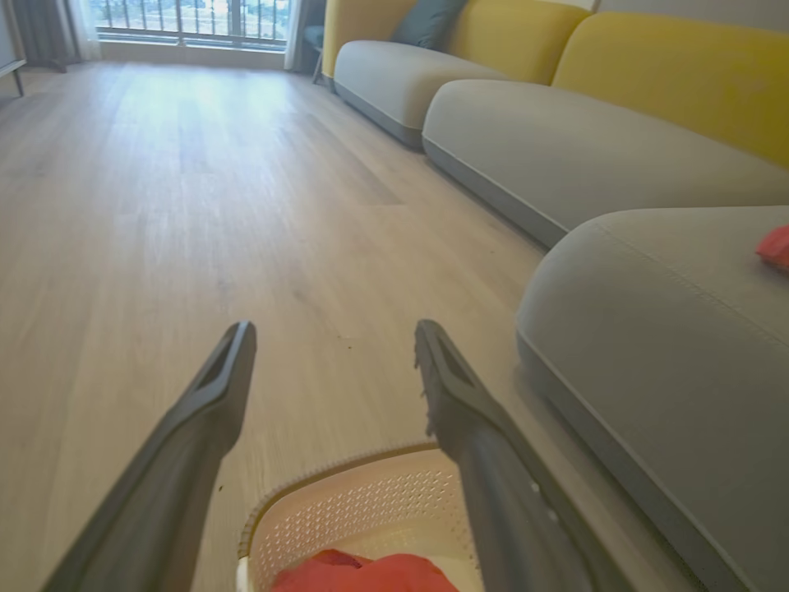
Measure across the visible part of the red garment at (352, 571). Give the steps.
Actual size ≈ 17.4 cm
Edges: (283, 571), (440, 571)
Size in the image = 440 − 283 = 157 px
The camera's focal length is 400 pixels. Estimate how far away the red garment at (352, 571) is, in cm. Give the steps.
Depth = focal length × actual size ÷ size in the image = 400 × 17.4 ÷ 157 = 44.3 cm
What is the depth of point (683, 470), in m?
0.47
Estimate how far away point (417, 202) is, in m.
1.46
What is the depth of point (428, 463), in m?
0.49
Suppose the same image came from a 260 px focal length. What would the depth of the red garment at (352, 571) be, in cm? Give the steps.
Depth = focal length × actual size ÷ size in the image = 260 × 17.4 ÷ 157 = 28.8 cm
